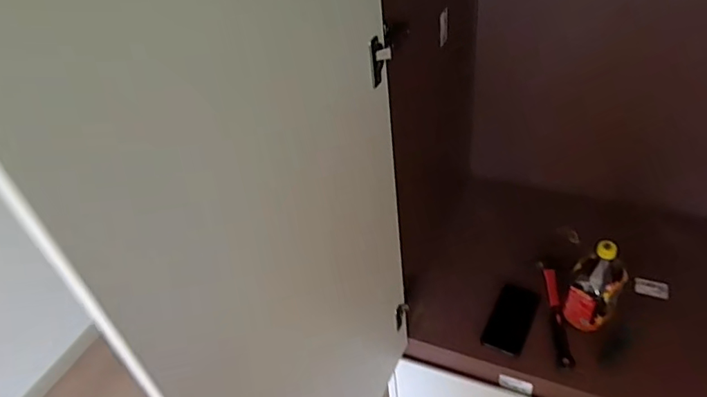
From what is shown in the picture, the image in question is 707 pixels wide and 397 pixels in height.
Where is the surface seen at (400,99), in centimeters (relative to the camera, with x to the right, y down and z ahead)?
(10.8, -22.6, 116.7)

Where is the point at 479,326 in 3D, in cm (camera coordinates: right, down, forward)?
(25.2, 25.5, 102.4)

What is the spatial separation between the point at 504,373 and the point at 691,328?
3.458ft

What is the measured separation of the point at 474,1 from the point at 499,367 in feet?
2.60

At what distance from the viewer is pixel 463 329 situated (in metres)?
1.03

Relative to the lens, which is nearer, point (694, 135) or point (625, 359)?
point (625, 359)

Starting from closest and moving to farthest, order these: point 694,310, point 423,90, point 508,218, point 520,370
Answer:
1. point 520,370
2. point 423,90
3. point 508,218
4. point 694,310

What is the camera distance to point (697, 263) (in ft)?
5.15

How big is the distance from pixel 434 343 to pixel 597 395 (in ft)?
1.01

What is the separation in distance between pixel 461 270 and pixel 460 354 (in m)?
0.24

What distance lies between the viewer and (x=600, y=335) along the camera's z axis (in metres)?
1.01

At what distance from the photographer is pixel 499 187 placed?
1345 millimetres

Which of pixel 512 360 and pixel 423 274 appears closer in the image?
pixel 512 360

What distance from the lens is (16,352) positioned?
1944 millimetres

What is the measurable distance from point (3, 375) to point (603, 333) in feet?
6.66

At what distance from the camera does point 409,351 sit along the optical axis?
105.8cm

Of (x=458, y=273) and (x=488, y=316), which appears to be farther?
(x=458, y=273)

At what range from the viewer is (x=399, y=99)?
116.7 cm

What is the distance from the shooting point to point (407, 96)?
1.17 m

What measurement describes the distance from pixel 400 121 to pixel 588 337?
23.58 inches

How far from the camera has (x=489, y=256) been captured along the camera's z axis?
1.26 m

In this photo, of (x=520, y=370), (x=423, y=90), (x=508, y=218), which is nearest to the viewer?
(x=520, y=370)

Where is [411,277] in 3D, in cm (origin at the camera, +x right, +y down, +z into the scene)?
(13.7, 18.4, 119.8)
